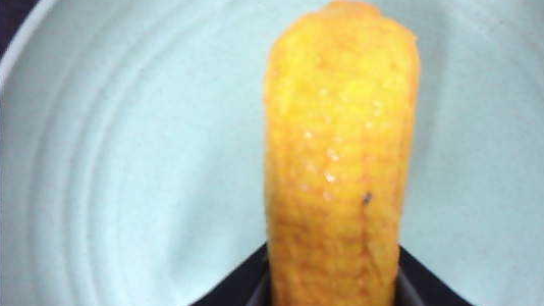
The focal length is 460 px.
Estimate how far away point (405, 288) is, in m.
0.103
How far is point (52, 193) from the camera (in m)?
0.136
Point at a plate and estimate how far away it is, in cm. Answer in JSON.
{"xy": [131, 114], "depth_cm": 14.2}
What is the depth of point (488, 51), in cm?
14.3
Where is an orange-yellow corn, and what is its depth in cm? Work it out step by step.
Pixel: (344, 67)
Opposite edges: (266, 205), (401, 205)
Apparent size = 401 - 266 = 135 px
Actual size ≈ 2.9 cm
Depth = focal length * actual size / apparent size = 460 * 2.9 / 135 = 9.9 cm
